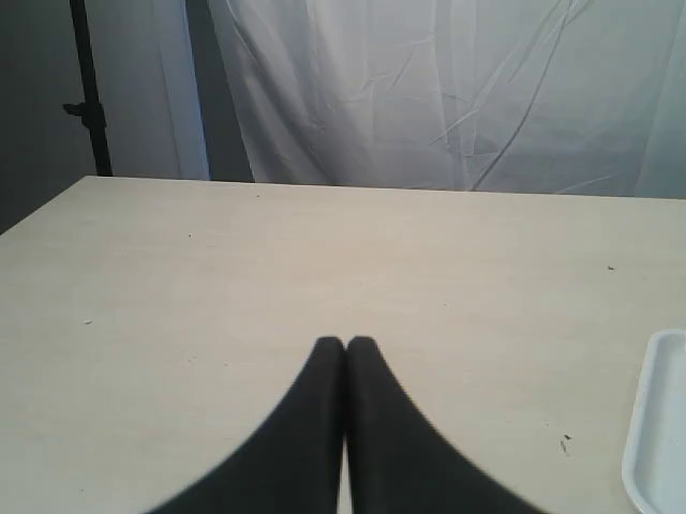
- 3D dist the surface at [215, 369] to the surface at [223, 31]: 56.8 cm
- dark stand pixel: [88, 96]
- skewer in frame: N
